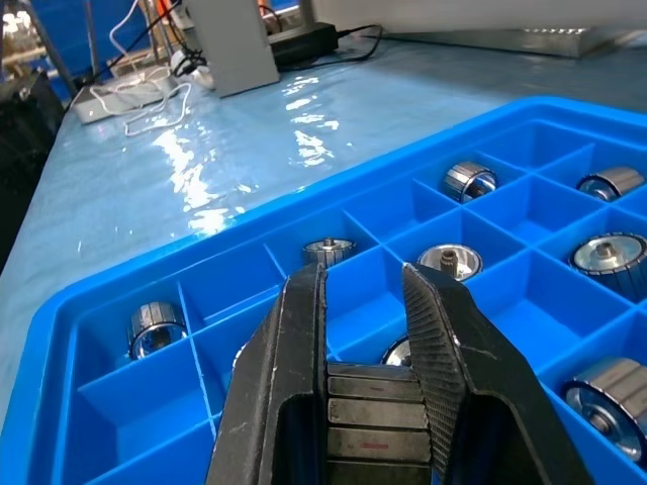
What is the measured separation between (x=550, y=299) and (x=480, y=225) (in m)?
0.052

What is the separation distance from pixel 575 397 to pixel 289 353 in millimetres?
138

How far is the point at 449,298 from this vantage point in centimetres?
7.9

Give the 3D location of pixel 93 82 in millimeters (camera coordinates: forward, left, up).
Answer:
(897, 513, 364)

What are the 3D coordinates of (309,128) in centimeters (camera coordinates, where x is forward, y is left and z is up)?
(49.7, 1.1, 14.1)

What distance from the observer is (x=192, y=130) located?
0.603 meters

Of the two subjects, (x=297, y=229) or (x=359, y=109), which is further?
(x=359, y=109)

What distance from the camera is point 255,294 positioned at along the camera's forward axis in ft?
0.802

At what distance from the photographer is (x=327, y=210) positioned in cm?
24.4

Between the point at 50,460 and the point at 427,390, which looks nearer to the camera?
the point at 427,390

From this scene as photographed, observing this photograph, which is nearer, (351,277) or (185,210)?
(351,277)

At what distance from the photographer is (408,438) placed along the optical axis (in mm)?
75

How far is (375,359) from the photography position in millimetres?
178

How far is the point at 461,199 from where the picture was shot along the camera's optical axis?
262 millimetres

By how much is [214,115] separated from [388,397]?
641mm

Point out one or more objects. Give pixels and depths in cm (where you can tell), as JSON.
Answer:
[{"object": "rollers", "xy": [467, 181], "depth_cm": 25.8}, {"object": "roller", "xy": [401, 350]}]

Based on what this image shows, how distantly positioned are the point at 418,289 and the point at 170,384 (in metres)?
0.151

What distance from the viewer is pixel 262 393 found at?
60 mm
